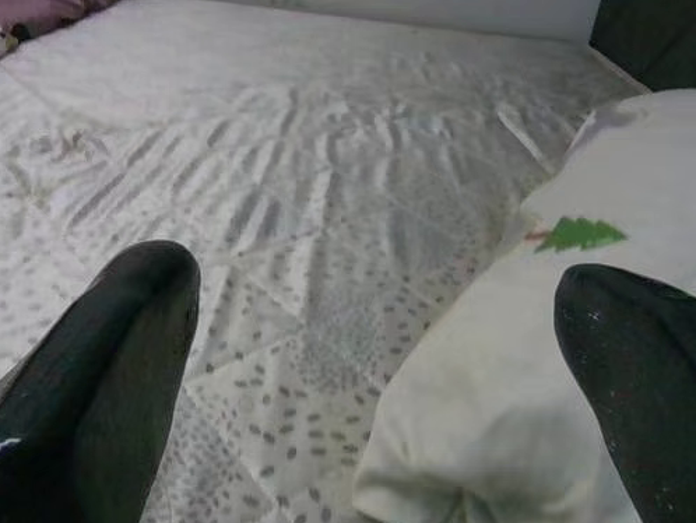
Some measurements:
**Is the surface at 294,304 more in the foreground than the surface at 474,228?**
Yes

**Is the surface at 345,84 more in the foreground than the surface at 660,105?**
No

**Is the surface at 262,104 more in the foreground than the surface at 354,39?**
Yes

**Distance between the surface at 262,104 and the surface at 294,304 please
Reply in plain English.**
Between the surface at 262,104 and the surface at 294,304, the distance is 43.3 centimeters.

